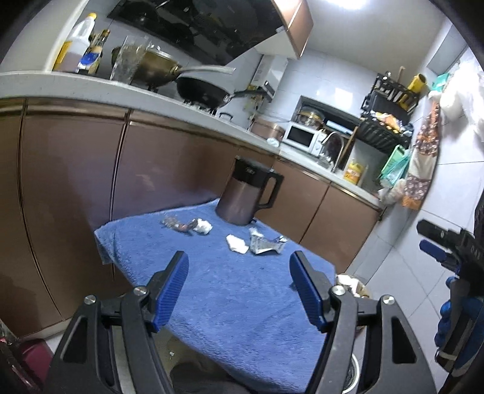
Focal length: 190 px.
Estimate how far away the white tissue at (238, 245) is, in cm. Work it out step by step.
Physical size: about 7.4 cm
Edge pixels: (226, 240), (247, 249)
Apparent size = sqrt((247 - 226)^2 + (249 - 240)^2) = 23 px
Depth = focal length * physical size / apparent size = 190 * 7.4 / 23 = 61.1 cm
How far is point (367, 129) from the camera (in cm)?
116.6
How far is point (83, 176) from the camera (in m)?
0.304
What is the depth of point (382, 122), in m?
0.925
